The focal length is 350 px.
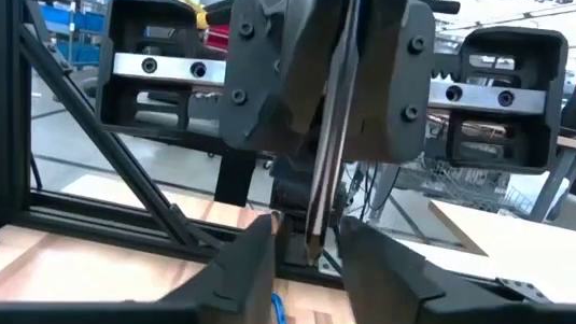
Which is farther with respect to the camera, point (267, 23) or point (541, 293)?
point (541, 293)

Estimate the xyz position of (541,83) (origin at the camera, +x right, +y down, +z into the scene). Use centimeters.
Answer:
(10.3, -3.2, 14.5)

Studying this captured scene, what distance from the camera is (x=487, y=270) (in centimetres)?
58.6

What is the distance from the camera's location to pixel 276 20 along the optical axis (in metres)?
0.123

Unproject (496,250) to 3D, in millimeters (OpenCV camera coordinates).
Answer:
(449, 190, 752)

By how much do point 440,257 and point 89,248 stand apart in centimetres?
54.0

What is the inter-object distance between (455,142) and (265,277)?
113mm

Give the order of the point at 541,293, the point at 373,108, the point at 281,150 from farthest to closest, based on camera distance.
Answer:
1. the point at 541,293
2. the point at 281,150
3. the point at 373,108

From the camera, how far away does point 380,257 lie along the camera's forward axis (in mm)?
75

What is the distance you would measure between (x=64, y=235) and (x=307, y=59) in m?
0.456

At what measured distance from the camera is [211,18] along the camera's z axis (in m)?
0.158

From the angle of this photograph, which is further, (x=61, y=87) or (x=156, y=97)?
(x=61, y=87)

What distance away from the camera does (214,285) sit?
0.061 metres

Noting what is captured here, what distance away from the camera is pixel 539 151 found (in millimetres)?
144

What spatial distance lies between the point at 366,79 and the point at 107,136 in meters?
0.376

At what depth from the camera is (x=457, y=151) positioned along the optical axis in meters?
0.150

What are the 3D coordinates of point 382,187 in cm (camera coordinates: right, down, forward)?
(66.6, 18.4, 247.4)

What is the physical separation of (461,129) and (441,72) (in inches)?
1.01

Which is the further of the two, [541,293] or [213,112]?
[541,293]

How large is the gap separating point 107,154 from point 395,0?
0.393 m

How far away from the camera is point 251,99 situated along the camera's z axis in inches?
4.93

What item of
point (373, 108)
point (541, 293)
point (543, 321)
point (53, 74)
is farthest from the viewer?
point (541, 293)

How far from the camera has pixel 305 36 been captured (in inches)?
3.02
